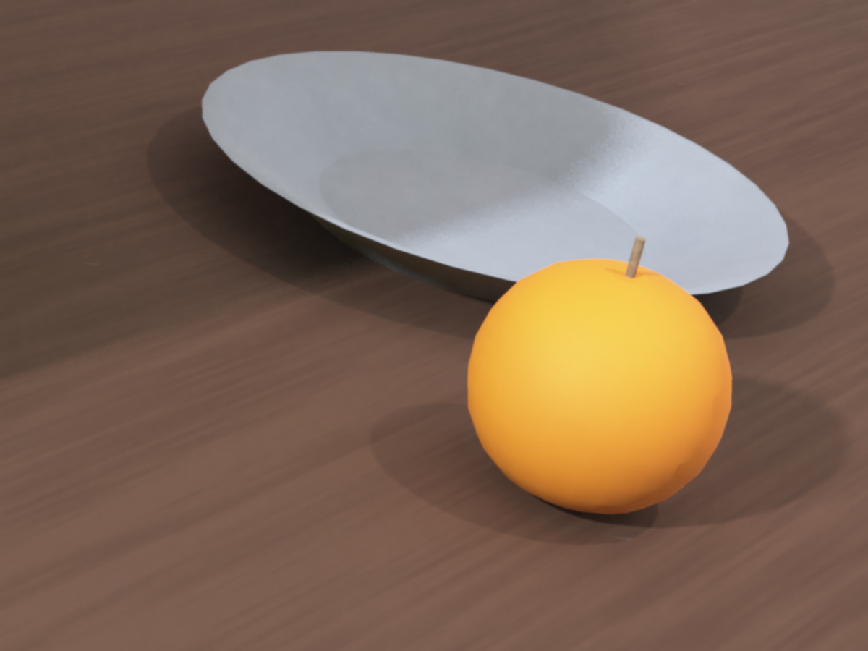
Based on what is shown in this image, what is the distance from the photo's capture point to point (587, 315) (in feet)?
1.956

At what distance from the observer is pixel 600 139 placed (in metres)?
0.843

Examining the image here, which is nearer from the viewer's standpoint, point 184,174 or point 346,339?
point 346,339

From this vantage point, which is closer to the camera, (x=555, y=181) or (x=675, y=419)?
(x=675, y=419)

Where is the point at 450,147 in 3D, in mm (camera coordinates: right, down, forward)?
(5, -59, 832)

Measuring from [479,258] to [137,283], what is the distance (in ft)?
0.375

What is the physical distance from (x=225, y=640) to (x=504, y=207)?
0.290m

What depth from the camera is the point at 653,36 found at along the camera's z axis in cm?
102.6

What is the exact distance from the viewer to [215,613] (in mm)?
542

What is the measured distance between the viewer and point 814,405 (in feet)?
2.361

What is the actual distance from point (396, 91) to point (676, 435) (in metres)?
0.273

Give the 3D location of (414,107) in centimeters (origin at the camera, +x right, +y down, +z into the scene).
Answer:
(-0.6, -7.3, 83.9)

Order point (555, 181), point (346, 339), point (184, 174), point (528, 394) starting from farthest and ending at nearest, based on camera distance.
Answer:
point (555, 181) → point (184, 174) → point (346, 339) → point (528, 394)

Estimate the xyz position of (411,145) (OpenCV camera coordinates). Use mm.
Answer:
(-7, -59, 826)

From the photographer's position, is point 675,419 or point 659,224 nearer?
point 675,419

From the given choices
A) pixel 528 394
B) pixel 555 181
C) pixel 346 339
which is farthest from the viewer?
pixel 555 181

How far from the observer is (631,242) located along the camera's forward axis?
79.3cm

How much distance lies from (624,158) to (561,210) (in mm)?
42

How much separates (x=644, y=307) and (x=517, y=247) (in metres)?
0.170

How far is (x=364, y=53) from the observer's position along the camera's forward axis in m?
0.846

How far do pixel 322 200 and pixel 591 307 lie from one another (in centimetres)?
18.5

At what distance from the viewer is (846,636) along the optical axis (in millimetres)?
598

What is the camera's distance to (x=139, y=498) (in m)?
0.581
